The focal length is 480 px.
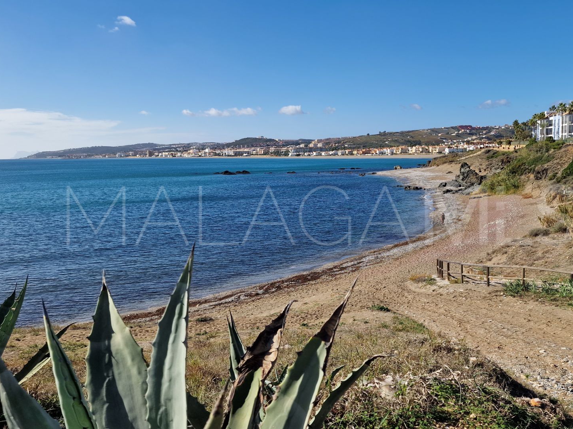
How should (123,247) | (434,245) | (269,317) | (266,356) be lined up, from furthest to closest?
(123,247) → (434,245) → (269,317) → (266,356)

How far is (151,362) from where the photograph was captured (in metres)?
1.76

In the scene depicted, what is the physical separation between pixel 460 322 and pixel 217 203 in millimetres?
50939

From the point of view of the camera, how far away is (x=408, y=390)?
4217 mm

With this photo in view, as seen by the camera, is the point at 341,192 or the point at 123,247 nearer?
the point at 123,247

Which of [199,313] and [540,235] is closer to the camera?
[199,313]

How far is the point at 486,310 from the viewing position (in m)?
11.4

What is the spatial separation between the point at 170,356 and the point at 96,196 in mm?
77003

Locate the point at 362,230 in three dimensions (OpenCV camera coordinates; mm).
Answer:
(5541, 1205, 34625)

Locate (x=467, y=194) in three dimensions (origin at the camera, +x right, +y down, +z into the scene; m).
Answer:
(19.31, -2.09, 49.94)

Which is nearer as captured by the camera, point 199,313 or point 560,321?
point 560,321

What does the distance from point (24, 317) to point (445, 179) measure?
212 ft

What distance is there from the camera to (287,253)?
2816 cm

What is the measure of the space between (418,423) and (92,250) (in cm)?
2930

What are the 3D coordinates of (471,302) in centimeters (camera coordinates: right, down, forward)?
(497, 237, 1256)

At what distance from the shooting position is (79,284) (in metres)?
22.0

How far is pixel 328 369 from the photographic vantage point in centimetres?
582

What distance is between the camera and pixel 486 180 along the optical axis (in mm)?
50918

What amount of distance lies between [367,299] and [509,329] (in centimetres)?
648

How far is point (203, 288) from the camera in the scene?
21.1 meters

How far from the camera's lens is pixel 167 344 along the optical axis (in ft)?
6.10

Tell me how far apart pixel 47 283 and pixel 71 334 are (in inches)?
356

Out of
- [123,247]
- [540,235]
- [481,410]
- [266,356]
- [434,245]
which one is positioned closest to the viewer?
[266,356]
